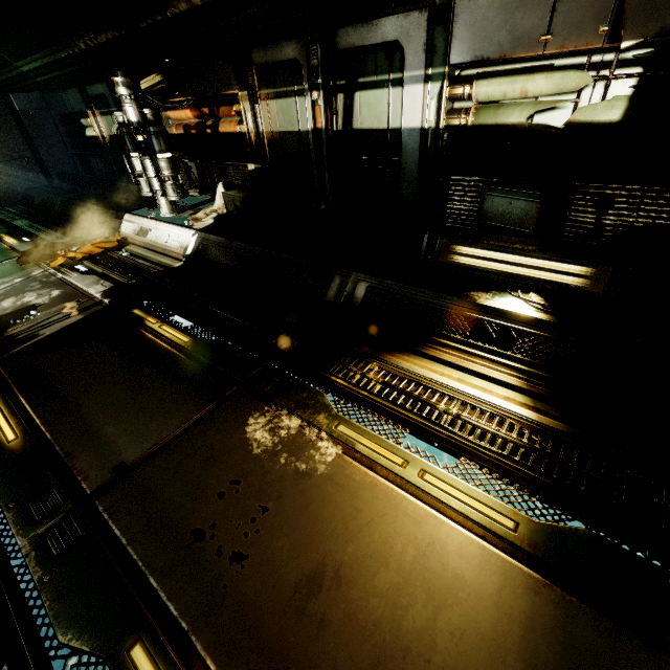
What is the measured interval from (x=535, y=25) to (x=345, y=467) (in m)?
4.79

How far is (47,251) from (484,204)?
818 centimetres

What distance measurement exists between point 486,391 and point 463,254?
70.5 inches

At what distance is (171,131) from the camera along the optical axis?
8.27 m

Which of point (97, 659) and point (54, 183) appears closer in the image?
point (97, 659)

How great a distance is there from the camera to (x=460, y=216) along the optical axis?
494 cm

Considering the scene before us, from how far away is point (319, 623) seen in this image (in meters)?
1.77

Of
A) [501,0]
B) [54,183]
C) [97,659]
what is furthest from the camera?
[54,183]

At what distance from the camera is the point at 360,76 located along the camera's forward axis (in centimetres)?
485

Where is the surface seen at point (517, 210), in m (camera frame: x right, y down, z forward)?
(1.96, -1.33, 3.60)

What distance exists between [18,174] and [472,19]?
15016mm

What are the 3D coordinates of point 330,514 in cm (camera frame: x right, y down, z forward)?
(-3, 120, 223)

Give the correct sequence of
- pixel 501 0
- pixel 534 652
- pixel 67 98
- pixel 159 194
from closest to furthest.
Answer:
pixel 534 652, pixel 501 0, pixel 159 194, pixel 67 98

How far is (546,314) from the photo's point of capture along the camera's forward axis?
10.5ft

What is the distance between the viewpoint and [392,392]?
3.09 m

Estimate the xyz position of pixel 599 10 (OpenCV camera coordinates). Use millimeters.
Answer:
(2524, -3094, 3199)

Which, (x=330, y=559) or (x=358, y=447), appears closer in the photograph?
(x=330, y=559)

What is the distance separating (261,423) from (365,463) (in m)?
0.98

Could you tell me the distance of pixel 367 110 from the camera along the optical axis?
5.02 metres

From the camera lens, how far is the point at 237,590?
1.92 metres

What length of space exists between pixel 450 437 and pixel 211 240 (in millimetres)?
5138

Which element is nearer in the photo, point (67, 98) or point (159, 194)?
point (159, 194)

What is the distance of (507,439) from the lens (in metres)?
2.59
